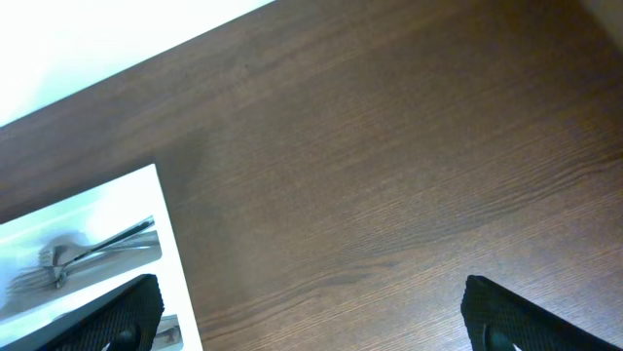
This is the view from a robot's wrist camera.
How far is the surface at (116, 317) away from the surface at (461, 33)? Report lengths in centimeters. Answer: approximately 49.8 cm
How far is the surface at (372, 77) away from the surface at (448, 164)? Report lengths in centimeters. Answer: approximately 15.5 cm
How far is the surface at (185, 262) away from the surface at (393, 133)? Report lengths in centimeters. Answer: approximately 31.9 cm
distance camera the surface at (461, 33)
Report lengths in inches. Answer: approximately 17.1 in
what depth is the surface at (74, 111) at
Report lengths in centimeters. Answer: approximately 48.6 cm
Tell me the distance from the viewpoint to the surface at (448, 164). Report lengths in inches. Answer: approximately 15.5 in
